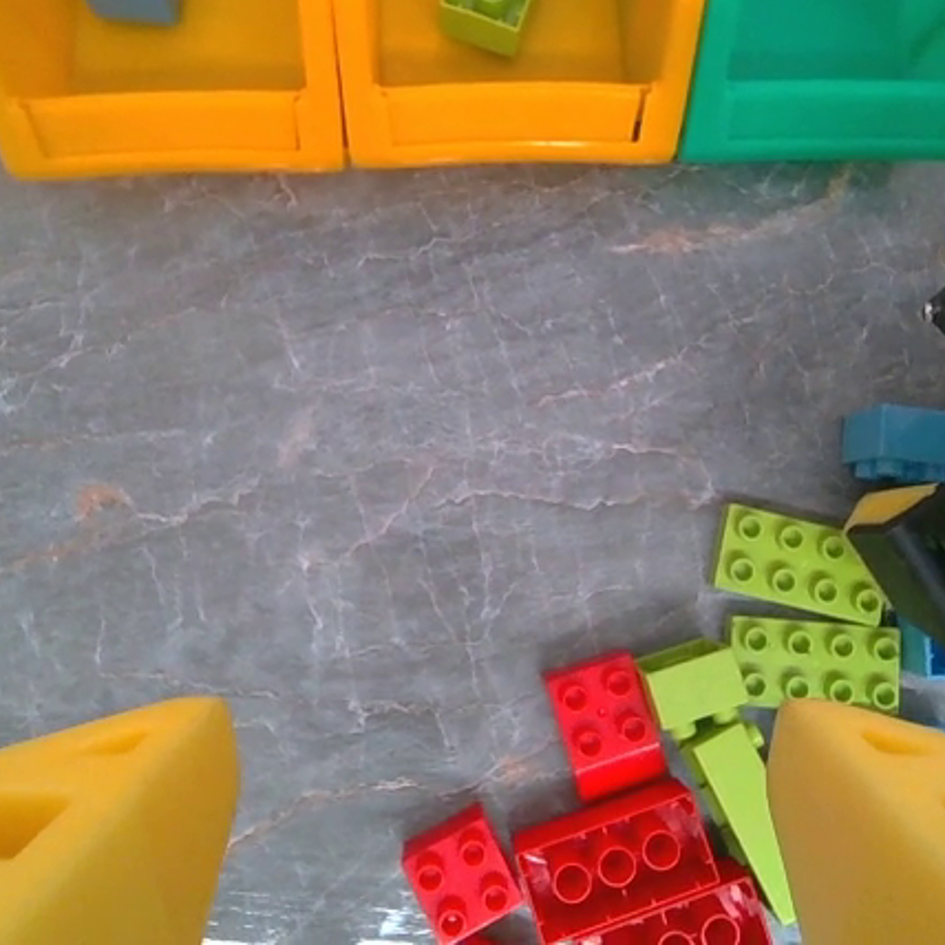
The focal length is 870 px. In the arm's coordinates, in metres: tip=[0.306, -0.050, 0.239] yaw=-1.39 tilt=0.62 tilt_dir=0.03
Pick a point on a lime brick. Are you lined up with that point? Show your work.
Lime brick: pixel (782, 559)
Where the gripper would land if it went straight down: (445, 611)
Offset right in the image ≈ 0.124 m
Offset up in the image ≈ 0.017 m
Image right, in the arm's axes = (cos(yaw), sin(yaw)) = (cos(-1.39), sin(-1.39)) = (0.180, -0.984)
Image up, in the arm's axes = (-sin(yaw), cos(yaw)) = (0.984, 0.180)
Move = offset right × image right + offset up × image up = 0.124 × (0.180, -0.984) + 0.017 × (0.984, 0.180) = (0.039, -0.119) m
Goal = tip + move = (0.306, -0.050) + (0.039, -0.119) = (0.345, -0.169) m
Length of the move = √(0.039² + (-0.119)²) = 0.125 m
Lined up (within 0.02 m)? 0.125 ≥ 0.02, so no
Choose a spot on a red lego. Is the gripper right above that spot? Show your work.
Red lego: pixel (597, 696)
Where the gripper would land if it went straight down: (445, 611)
Offset right in the image ≈ 0.052 m
Offset up in the image ≈ -0.029 m
Image right, in the arm's axes = (cos(yaw), sin(yaw)) = (cos(-1.39), sin(-1.39)) = (0.180, -0.984)
Image up, in the arm's axes = (-sin(yaw), cos(yaw)) = (0.984, 0.180)
Move = offset right × image right + offset up × image up = 0.052 × (0.180, -0.984) + (-0.029) × (0.984, 0.180) = (-0.019, -0.056) m
Goal = tip + move = (0.306, -0.050) + (-0.019, -0.056) = (0.287, -0.106) m
Length of the move = √((-0.019)² + (-0.056)²) = 0.059 m
Lined up (within 0.02 m)? 0.059 ≥ 0.02, so no
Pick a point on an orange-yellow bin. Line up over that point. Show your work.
Orange-yellow bin: pixel (12, 27)
Where the gripper would land if it went straight down: (445, 611)
Offset right in the image ≈ -0.148 m
Offset up in the image ≈ 0.201 m
Image right, in the arm's axes = (cos(yaw), sin(yaw)) = (cos(-1.39), sin(-1.39)) = (0.180, -0.984)
Image up, in the arm's axes = (-sin(yaw), cos(yaw)) = (0.984, 0.180)
Move = offset right × image right + offset up × image up = -0.148 × (0.180, -0.984) + 0.201 × (0.984, 0.180) = (0.171, 0.182) m
Goal = tip + move = (0.306, -0.050) + (0.171, 0.182) = (0.477, 0.132) m
Length of the move = √(0.171² + 0.182²) = 0.250 m
Already lined up (within 0.02 m)? 0.250 ≥ 0.02, so no
